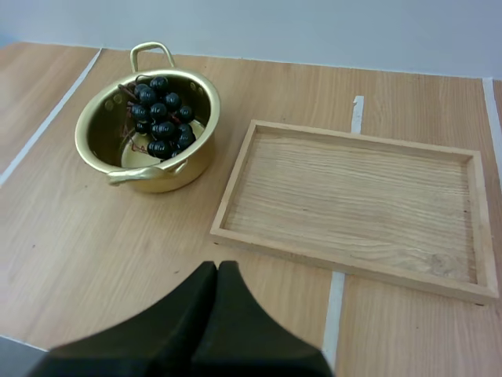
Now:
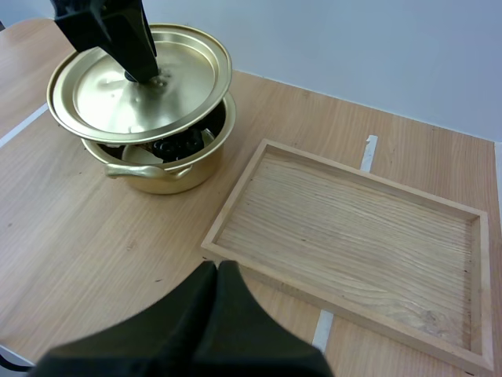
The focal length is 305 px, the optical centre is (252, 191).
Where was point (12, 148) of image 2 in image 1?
[19, 175]
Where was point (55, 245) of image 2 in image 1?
[78, 256]
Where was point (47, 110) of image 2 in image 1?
[43, 132]
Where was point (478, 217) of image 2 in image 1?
[471, 157]
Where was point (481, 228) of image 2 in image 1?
[475, 168]
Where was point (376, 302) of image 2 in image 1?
[382, 256]
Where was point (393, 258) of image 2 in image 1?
[393, 211]
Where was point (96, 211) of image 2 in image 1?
[109, 219]
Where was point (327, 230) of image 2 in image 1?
[326, 196]
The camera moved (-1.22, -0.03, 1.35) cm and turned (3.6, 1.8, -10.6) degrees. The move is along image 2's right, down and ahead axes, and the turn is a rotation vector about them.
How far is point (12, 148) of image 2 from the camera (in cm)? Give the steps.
In image 1: (19, 175)
Lens distortion: small
With the camera's turn undone = (19, 175) rotated by (-3.6, -1.8, 10.6) degrees = (10, 150)
Disparity in x = 10 - 12 = -2 px, too small to triangulate
Estimated depth ~ 38.5 cm
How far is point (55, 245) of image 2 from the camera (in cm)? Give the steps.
In image 1: (78, 256)
Lens distortion: small
With the camera's turn undone = (78, 256) rotated by (-3.6, -1.8, 10.6) degrees = (52, 242)
Disparity in x = 52 - 55 = -3 px, too small to triangulate
Estimated depth ~ 31.2 cm
